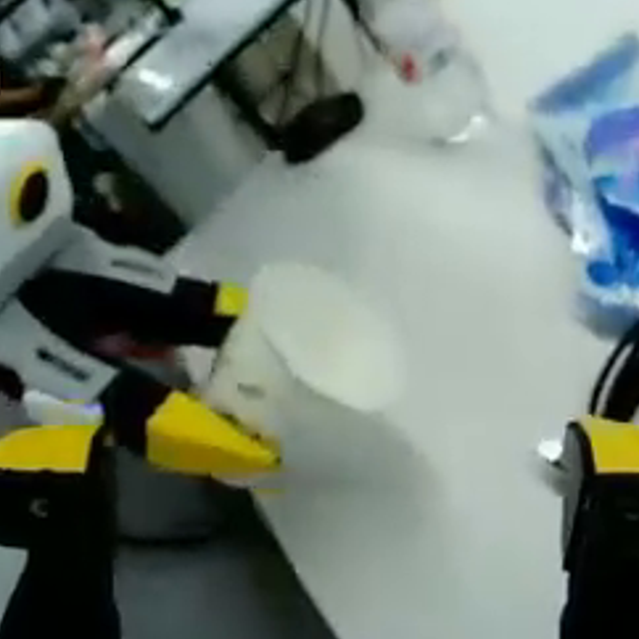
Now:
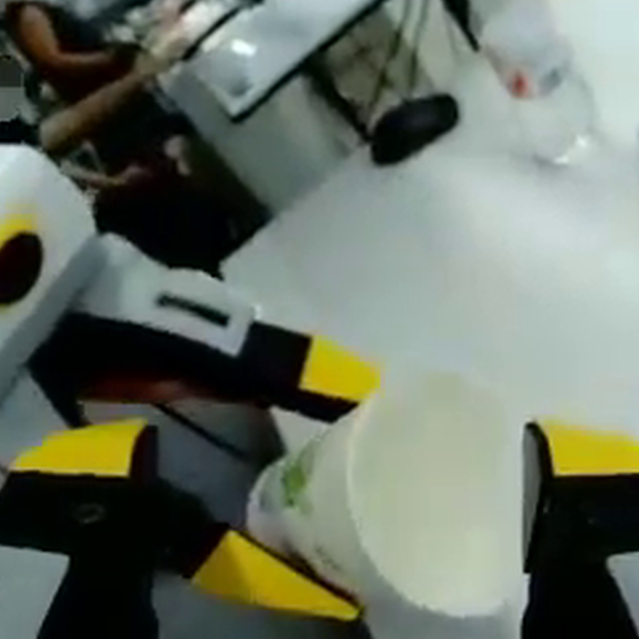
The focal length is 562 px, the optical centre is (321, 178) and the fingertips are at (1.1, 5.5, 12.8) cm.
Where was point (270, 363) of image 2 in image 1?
[193, 300]
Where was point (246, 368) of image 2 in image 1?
[177, 304]
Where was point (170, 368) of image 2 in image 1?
[120, 320]
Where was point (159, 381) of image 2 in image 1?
[112, 334]
